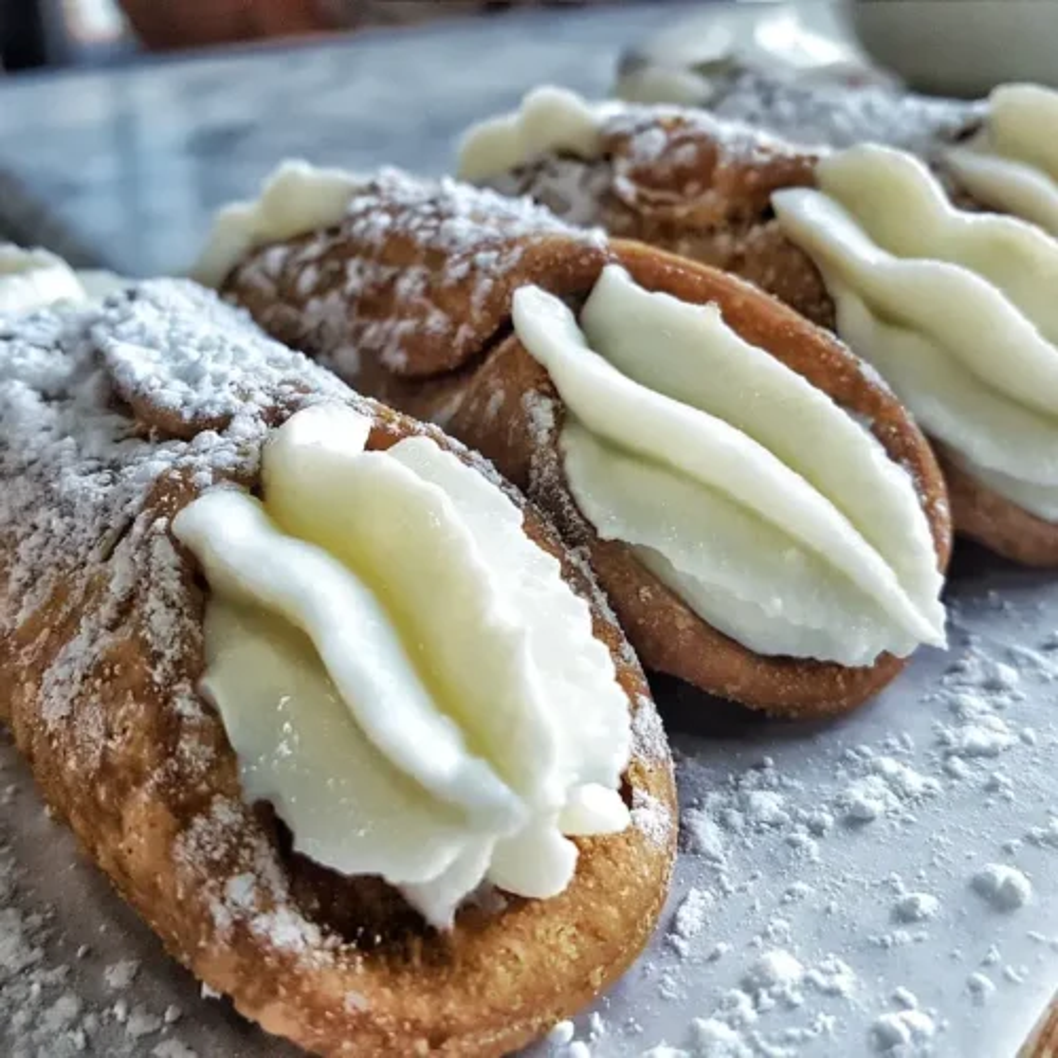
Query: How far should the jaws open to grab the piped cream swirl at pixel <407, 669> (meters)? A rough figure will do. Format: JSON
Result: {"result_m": 0.04}
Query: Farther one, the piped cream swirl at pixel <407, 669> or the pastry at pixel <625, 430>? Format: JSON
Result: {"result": "pastry"}
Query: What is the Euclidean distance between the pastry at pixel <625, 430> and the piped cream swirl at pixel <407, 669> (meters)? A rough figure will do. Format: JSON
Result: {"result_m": 0.05}
